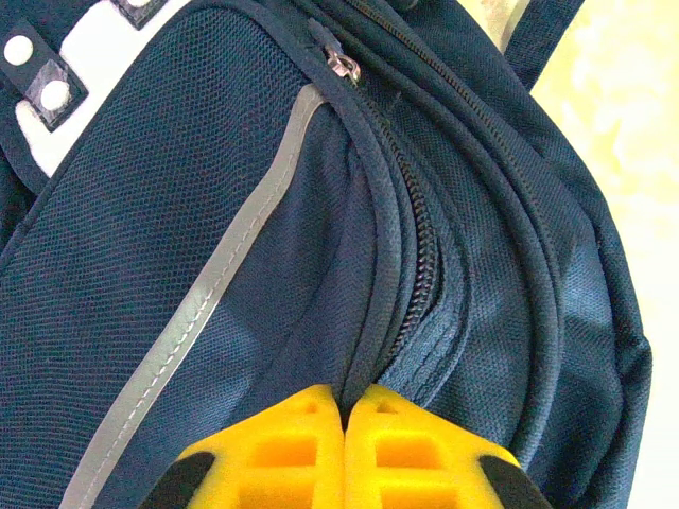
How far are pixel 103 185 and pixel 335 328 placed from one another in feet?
0.368

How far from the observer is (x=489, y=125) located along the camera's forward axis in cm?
11.0

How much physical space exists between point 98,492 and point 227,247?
0.099 metres

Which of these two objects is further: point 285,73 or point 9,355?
point 9,355

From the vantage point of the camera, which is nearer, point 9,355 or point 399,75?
point 399,75

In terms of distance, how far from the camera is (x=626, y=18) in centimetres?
21.5

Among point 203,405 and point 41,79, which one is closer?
point 203,405

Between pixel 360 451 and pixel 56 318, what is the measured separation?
5.62 inches

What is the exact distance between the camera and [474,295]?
10.2 centimetres

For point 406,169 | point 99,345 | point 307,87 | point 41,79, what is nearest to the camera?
point 406,169

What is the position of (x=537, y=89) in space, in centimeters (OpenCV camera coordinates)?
(10.5, -8.7, 21.8)

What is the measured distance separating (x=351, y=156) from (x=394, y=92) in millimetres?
30

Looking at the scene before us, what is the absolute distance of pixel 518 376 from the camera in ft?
0.348

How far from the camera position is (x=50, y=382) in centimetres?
15.3

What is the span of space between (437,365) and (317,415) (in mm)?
37

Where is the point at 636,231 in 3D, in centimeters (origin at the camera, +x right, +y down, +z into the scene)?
(14.0, -1.1, 19.5)

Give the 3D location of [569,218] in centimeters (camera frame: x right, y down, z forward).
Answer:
(6.3, -1.0, 11.3)

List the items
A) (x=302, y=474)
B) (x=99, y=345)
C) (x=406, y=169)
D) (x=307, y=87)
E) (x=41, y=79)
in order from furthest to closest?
(x=41, y=79)
(x=99, y=345)
(x=307, y=87)
(x=406, y=169)
(x=302, y=474)

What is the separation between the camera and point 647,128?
203 millimetres

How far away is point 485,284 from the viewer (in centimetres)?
10.5

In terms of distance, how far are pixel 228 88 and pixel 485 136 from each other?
0.083 m

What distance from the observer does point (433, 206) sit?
100mm

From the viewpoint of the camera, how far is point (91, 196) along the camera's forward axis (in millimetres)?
155
